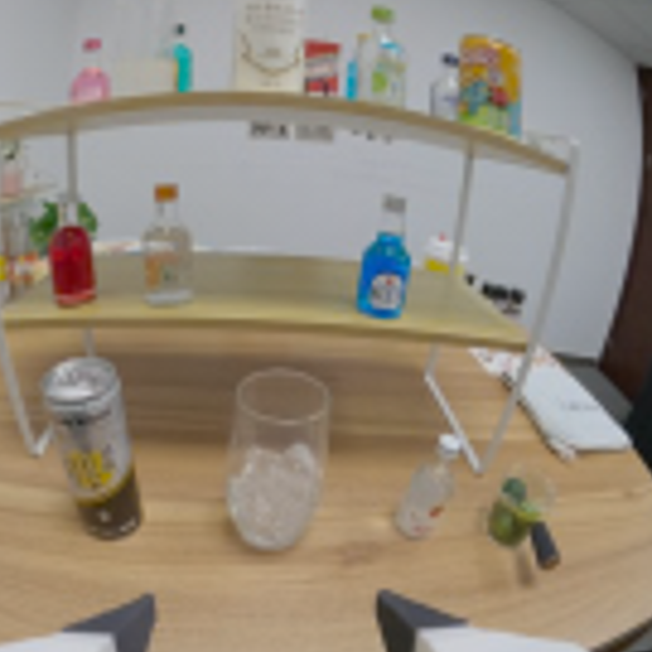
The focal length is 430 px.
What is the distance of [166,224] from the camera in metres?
0.302

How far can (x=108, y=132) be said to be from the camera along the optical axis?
1753 mm

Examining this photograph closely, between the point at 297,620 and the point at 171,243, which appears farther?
the point at 171,243

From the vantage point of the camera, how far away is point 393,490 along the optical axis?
0.385 m

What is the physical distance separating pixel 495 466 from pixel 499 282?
7.101 feet

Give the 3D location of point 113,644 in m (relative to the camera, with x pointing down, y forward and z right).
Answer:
(0.080, 0.074, -0.052)

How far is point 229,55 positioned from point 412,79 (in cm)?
89.8

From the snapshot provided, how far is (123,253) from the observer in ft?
1.551

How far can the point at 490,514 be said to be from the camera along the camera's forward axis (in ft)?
1.156

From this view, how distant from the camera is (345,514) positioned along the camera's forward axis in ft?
1.146

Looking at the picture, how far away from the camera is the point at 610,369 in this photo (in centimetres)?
256.9

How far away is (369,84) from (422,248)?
204.7 centimetres

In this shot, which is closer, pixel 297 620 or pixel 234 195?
pixel 297 620

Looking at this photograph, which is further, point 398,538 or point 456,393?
point 456,393

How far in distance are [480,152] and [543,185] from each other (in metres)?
2.245

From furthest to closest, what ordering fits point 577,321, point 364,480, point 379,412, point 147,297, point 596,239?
point 577,321
point 596,239
point 379,412
point 364,480
point 147,297

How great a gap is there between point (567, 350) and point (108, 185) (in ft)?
9.905

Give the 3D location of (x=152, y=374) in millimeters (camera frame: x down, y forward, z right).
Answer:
(59, 517, -226)

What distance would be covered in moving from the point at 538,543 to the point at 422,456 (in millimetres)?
174

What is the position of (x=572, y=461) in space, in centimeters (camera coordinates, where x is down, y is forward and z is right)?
(15.4, 45.5, 32.5)

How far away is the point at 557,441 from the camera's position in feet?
1.558

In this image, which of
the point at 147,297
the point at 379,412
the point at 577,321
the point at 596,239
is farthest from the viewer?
the point at 577,321

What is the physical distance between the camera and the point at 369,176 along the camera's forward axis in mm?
2055
